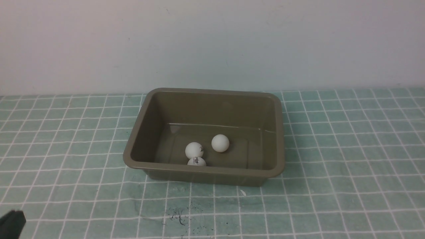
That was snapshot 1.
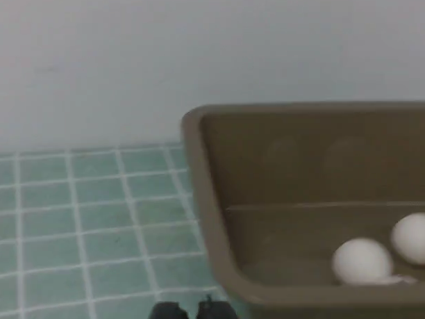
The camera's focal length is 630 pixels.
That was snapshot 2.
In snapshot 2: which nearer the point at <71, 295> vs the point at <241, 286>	the point at <241, 286>
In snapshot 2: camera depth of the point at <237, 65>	61.3 cm
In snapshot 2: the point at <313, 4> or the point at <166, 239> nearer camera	the point at <166, 239>
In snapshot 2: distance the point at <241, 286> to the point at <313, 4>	35.0 cm
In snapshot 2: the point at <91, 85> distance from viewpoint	58.5 cm
